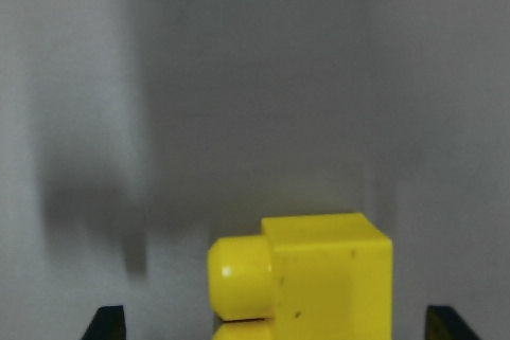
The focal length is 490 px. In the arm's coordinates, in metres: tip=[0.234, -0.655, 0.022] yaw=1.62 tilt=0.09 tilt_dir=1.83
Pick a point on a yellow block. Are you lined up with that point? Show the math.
Yellow block: at (322, 304)
Spot straight below the gripper: (278, 313)
Gap right in the picture ≈ 0.012 m
Gap up in the picture ≈ 0.006 m
Picture right, in the arm's axes = (cos(yaw), sin(yaw)) = (cos(1.62), sin(1.62)) = (-0.049, 0.999)
Picture up, in the arm's axes = (-sin(yaw), cos(yaw)) = (-0.999, -0.049)
Move = gap right * picture right + gap up * picture up = 0.012 * (-0.049, 0.999) + 0.006 * (-0.999, -0.049) = (-0.007, 0.012) m
Target = tip + move = (0.234, -0.655) + (-0.007, 0.012) = (0.227, -0.643) m
Length of the move = sqrt((-0.007)^2 + 0.012^2) = 0.014 m
Lined up (within 0.02 m)? 0.014 < 0.02, so yes
